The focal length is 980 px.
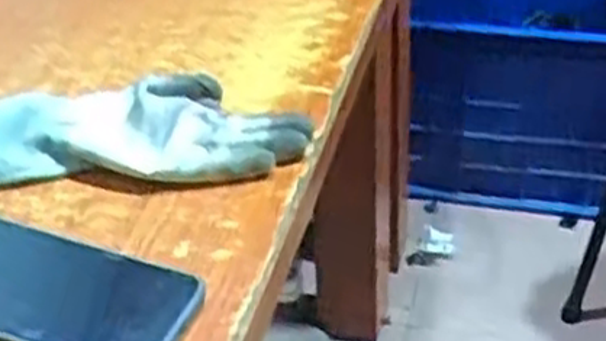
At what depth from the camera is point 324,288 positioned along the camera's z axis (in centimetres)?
135.8

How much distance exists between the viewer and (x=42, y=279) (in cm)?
50.7

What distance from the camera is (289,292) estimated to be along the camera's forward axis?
4.656 ft

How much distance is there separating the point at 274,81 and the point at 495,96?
34.98 inches

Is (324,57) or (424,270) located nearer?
(324,57)

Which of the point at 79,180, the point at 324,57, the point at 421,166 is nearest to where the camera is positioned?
the point at 79,180

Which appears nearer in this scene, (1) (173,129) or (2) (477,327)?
(1) (173,129)

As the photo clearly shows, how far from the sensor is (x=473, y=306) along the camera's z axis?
1.443m

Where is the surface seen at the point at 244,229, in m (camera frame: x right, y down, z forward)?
(-0.034, 0.034, 0.558)

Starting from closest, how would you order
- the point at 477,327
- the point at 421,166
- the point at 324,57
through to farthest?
1. the point at 324,57
2. the point at 477,327
3. the point at 421,166

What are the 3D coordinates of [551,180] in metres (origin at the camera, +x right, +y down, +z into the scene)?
(0.404, 0.017, 1.602)

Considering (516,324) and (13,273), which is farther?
(516,324)

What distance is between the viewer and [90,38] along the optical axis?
759 mm

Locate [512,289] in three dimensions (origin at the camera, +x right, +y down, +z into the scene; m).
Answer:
(0.320, 0.182, 1.502)

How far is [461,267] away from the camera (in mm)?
1532

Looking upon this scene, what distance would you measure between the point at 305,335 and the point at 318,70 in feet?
2.077

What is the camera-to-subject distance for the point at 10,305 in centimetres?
49.2

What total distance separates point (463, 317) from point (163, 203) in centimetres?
89.7

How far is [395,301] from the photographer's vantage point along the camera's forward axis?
4.729 ft

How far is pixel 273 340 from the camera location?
4.158 ft

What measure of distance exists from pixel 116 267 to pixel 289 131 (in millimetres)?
158

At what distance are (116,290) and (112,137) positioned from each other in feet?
0.476
